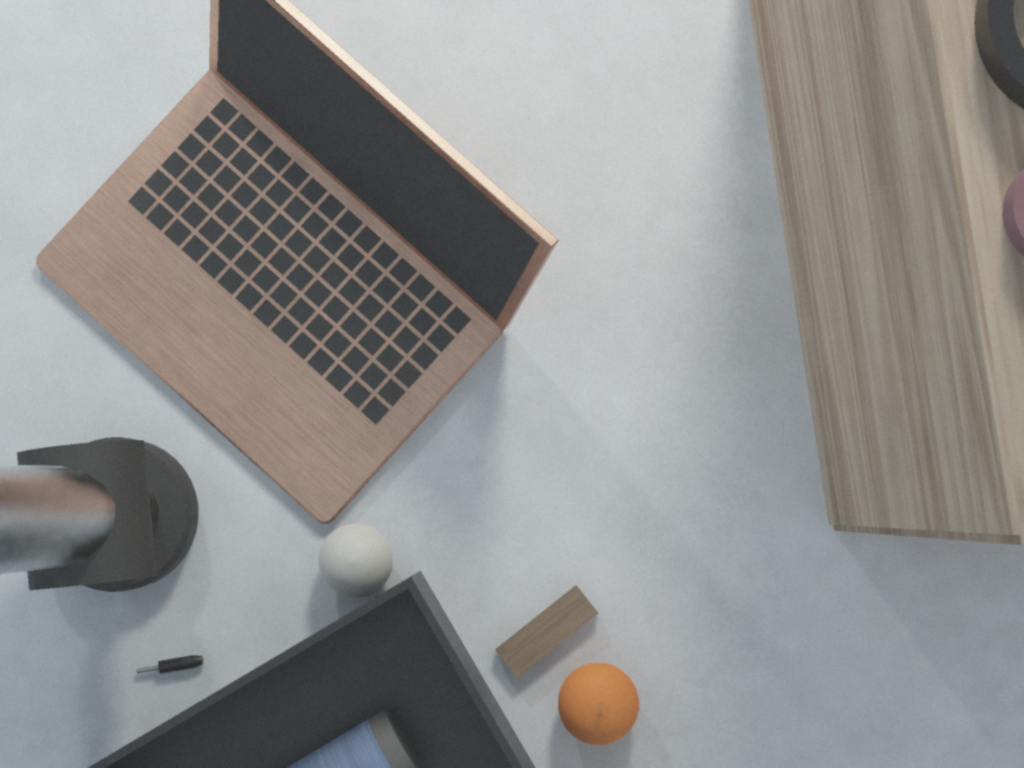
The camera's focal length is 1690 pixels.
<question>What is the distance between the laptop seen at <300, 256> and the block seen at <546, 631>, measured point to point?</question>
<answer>0.35 metres.</answer>
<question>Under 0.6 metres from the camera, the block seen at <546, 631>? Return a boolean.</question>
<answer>False</answer>
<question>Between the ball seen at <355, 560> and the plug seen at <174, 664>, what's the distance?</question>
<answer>0.17 metres.</answer>
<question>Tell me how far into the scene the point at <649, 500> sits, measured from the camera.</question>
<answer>1.32 metres.</answer>
